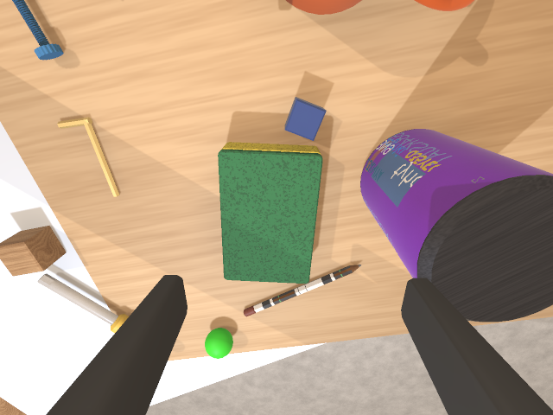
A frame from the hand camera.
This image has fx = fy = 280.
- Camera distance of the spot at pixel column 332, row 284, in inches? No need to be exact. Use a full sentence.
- The depth of the spot at pixel column 332, row 284 is 10 in.
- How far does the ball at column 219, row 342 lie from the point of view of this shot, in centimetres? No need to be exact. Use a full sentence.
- The range from the camera to the ball at column 219, row 342 is 27 cm.
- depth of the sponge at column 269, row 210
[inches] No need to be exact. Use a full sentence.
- The sponge at column 269, row 210 lies at roughly 8 in from the camera.
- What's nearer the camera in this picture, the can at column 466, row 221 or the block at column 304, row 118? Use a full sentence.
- Of the can at column 466, row 221 and the block at column 304, row 118, nearest the camera position is the can.
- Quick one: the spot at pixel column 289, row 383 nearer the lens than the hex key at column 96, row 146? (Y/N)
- N
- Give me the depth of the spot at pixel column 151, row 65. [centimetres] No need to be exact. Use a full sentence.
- The spot at pixel column 151, row 65 appears at a camera distance of 19 cm.
